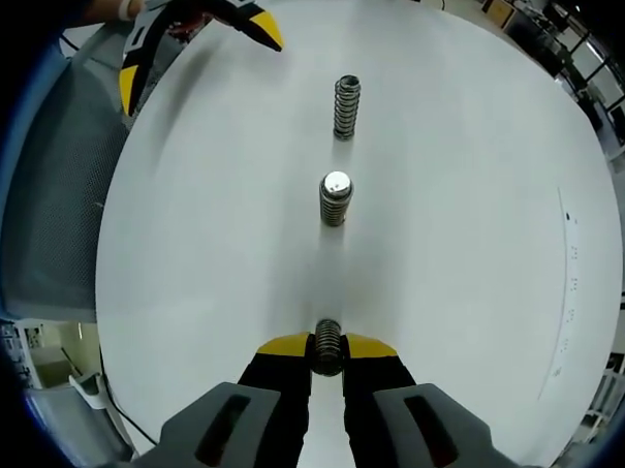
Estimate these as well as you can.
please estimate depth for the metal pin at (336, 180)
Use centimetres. 9.2 cm or so.
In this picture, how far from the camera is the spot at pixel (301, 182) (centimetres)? Close to 15.5 cm.
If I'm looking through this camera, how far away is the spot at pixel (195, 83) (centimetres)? About 18.6 cm from the camera.
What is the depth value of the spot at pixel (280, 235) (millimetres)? 149 mm from the camera.
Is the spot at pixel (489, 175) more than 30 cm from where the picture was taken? No
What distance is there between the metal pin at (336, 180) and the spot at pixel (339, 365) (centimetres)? Straight line: 8.5 cm.
